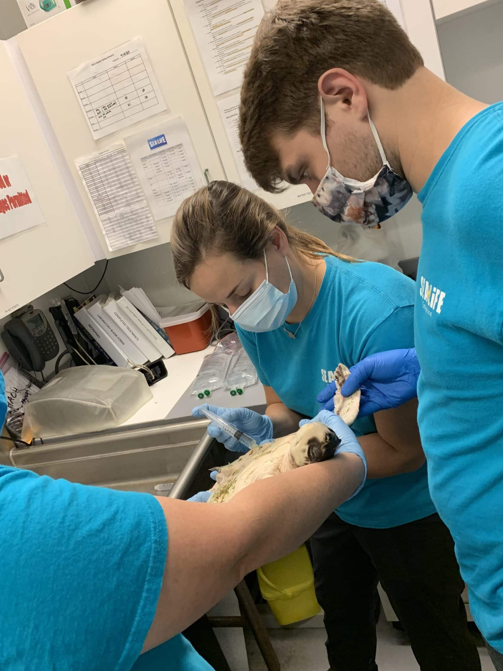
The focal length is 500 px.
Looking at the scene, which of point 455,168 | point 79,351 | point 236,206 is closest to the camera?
point 455,168

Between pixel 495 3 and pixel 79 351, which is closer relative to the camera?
pixel 495 3

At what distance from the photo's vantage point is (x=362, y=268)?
1.22 metres

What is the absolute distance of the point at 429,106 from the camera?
0.69 m

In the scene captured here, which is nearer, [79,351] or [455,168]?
[455,168]

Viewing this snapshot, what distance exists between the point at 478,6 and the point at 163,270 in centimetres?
178

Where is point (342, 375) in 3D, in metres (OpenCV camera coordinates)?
(0.20, 0.09, 1.11)

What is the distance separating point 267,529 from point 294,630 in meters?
1.73

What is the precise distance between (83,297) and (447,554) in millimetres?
2234

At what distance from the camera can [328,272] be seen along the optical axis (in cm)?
121

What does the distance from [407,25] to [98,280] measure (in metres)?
1.92

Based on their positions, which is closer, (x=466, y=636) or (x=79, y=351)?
(x=466, y=636)

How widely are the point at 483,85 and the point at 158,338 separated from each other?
1818 mm

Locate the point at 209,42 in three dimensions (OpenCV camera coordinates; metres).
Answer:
(-0.16, -1.13, 1.95)

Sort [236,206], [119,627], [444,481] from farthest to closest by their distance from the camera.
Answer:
1. [236,206]
2. [444,481]
3. [119,627]

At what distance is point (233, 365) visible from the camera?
216cm

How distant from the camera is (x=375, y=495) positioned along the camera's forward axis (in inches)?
48.2

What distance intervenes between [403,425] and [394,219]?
1.49 m

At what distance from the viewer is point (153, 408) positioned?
2032mm

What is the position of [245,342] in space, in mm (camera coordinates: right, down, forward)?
(-18, 21, 1436)

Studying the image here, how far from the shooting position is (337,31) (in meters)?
0.70

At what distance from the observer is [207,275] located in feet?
4.03

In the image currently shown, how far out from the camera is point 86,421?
77.5 inches
